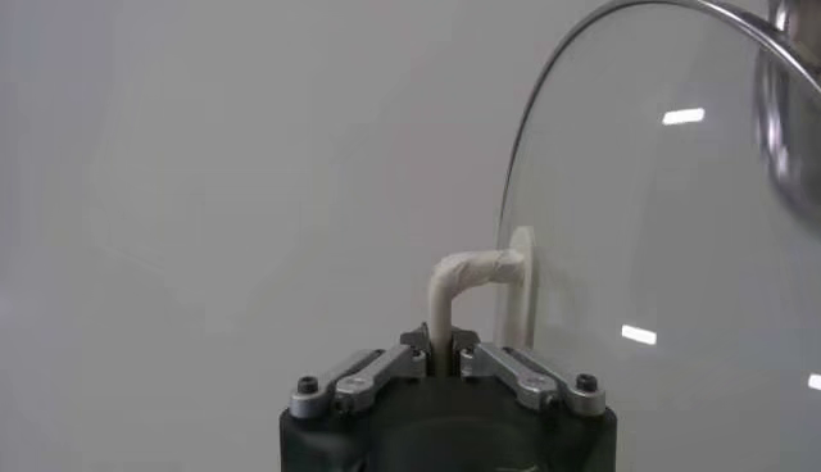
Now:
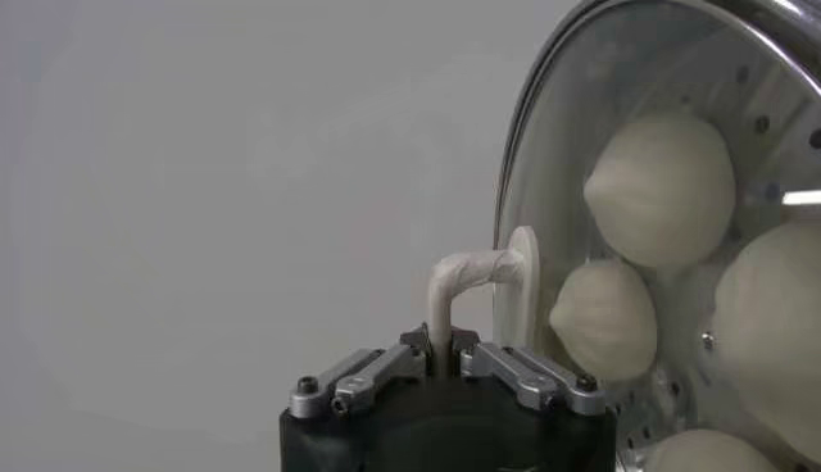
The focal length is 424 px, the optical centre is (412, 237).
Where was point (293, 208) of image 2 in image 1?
[528, 48]
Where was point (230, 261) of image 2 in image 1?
[462, 91]
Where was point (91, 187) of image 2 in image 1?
[366, 18]
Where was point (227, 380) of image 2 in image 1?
[438, 199]
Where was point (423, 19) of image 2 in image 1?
out of view
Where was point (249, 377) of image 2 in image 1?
[457, 200]
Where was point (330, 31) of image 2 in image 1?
out of view
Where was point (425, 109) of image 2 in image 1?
out of view
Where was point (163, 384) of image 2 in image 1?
[386, 191]
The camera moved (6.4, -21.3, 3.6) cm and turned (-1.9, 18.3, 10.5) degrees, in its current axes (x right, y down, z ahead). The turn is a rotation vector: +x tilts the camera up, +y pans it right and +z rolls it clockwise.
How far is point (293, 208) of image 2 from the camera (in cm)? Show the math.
Same point in image 1: (528, 48)
Lens distortion: small
With the camera's turn undone = (528, 48) rotated by (1.9, -18.3, -10.5) degrees = (354, 30)
Parallax in y = 30 - 208 = -178 px
Pixels from centre = 30 - 237 = -207 px
Depth = (focal length · move down - pixels from centre · move ahead) / parallax = (424 · (-21.3) - (-207) · 3.6) / (-178) = (-9031.2 - (-745.2)) / (-178) = -8286 / (-178) = 46.6 cm
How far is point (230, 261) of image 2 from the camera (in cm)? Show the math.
Same point in image 1: (462, 91)
Lens distortion: small
With the camera's turn undone = (462, 91) rotated by (1.9, -18.3, -10.5) degrees = (295, 77)
Parallax in y = 77 - 261 = -184 px
Pixels from centre = 77 - 237 = -160 px
Depth = (focal length · move down - pixels from centre · move ahead) / parallax = (424 · (-21.3) - (-160) · 3.6) / (-184) = (-9031.2 - (-576)) / (-184) = -8455.2 / (-184) = 46.0 cm
